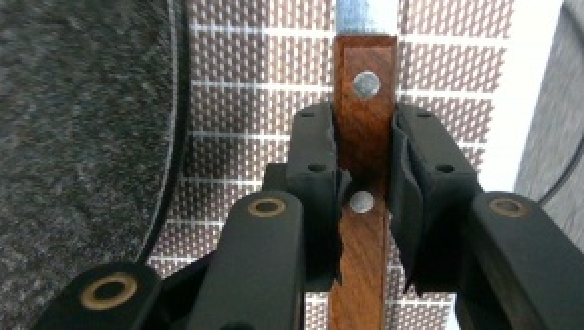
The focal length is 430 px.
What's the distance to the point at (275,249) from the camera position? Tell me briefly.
Roughly 6.4 centimetres.
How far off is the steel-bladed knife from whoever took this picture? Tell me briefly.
10.4 centimetres, roughly.
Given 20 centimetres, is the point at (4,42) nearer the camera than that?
Yes.
